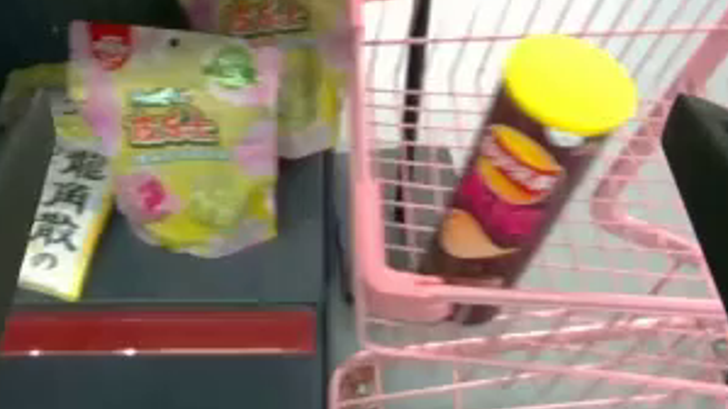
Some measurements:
Prompt: Please work out how wide the yellow lid at (566, 76) is. Use centimetres. Number only.
Response: 6.8

Prompt: the depth at the yellow lid at (566, 76) (centimetres)? Number only.
Response: 41.9

